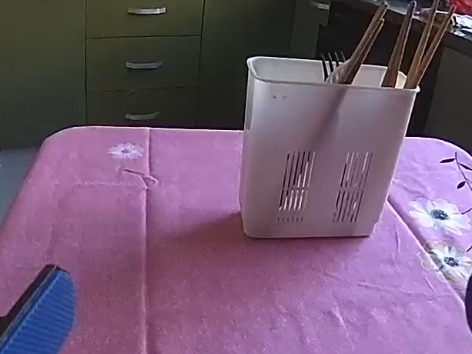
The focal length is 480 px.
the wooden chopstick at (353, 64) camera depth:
0.36 meters
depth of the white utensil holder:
0.39 meters
